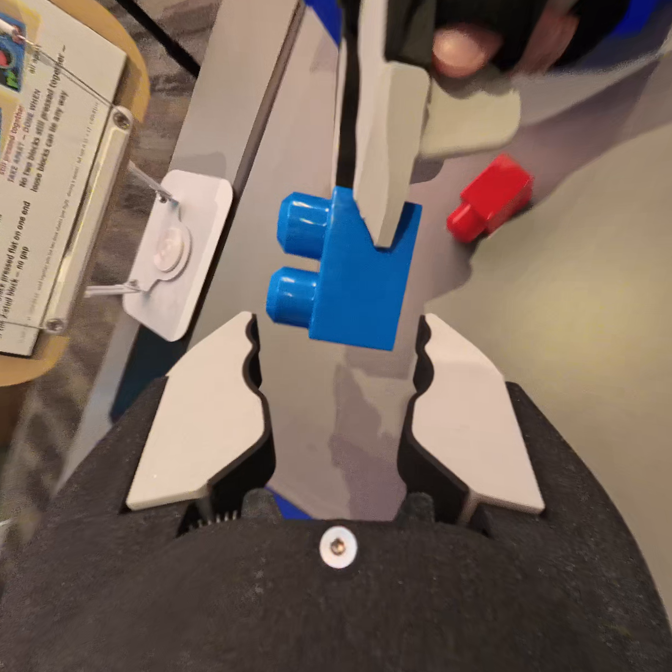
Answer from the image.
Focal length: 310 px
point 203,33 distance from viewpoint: 169.0cm.
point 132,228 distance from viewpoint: 187.2cm.
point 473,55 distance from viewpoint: 9.6cm.
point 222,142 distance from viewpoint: 41.5cm.
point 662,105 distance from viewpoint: 20.0cm.
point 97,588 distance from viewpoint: 4.9cm.
